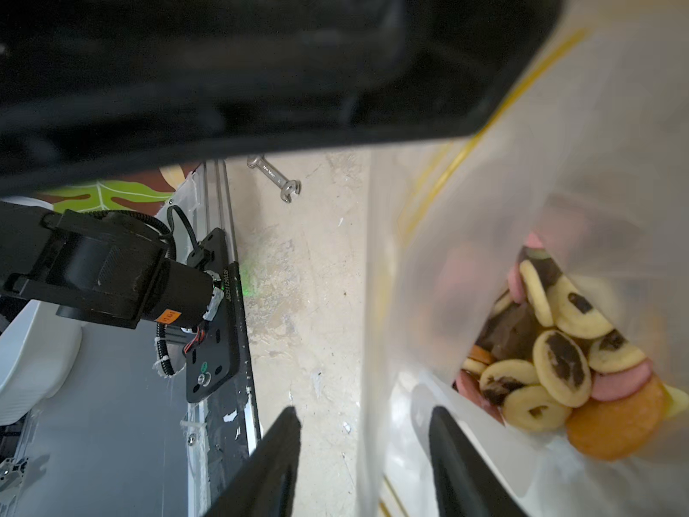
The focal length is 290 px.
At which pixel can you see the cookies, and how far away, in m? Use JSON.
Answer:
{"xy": [563, 358], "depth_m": 0.120}

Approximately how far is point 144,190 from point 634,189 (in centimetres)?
66.5

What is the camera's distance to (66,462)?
442 mm

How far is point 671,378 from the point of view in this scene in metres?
0.122

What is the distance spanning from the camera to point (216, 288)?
0.339 meters

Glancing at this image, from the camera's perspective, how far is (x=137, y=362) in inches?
16.57

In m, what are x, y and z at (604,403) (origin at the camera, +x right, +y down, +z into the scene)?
(0.108, 0.056, 0.114)

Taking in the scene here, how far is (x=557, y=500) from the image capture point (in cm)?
13.1

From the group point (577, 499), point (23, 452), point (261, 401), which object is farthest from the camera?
point (23, 452)

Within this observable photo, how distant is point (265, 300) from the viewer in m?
0.312

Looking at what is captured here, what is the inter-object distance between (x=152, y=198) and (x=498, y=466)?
0.641 meters

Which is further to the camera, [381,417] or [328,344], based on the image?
[328,344]

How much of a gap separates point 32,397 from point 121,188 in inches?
13.90

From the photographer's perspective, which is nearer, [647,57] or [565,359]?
[565,359]

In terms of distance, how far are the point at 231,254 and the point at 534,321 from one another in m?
0.343

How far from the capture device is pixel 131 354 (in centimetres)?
43.8

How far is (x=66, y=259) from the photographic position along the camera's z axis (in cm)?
24.0

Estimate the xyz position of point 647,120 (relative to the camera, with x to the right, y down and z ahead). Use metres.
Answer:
(0.180, -0.076, 0.160)
